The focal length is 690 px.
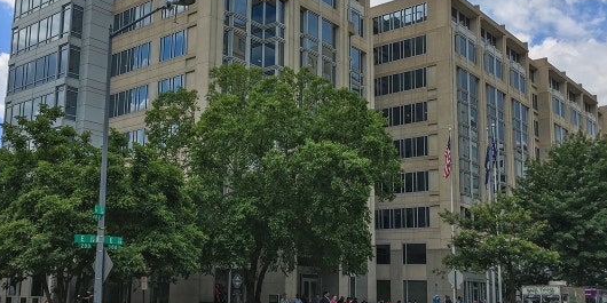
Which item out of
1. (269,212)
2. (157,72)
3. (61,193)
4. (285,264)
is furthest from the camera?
(157,72)

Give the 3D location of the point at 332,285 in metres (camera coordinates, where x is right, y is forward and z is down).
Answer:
(2.30, 54.47, 10.57)

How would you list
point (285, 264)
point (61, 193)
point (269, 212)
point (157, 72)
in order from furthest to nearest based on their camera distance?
point (157, 72), point (285, 264), point (269, 212), point (61, 193)

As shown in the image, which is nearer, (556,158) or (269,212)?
(269,212)

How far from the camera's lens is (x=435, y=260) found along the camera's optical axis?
61218 mm

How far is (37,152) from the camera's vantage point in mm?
25854

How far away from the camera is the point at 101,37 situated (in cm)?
5524

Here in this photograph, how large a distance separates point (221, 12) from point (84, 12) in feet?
45.2

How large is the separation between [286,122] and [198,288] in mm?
15854

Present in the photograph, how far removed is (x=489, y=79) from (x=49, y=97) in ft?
142

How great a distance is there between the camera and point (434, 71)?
218 ft

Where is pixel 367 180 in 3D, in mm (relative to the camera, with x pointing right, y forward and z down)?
(2889, 31409, 1302)

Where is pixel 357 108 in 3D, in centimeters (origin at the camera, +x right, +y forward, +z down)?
(274, 3478, -219)

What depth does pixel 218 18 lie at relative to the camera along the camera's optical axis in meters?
48.0

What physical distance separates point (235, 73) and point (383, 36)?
120 feet

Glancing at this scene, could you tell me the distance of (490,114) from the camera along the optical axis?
71493mm

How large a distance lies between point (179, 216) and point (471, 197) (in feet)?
145

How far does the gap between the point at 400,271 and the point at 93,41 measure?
33690mm

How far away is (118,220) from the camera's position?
25.0 meters

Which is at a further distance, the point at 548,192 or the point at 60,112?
the point at 548,192

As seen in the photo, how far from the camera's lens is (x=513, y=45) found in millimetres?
79132

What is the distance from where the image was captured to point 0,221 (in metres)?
24.7

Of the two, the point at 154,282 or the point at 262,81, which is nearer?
the point at 262,81
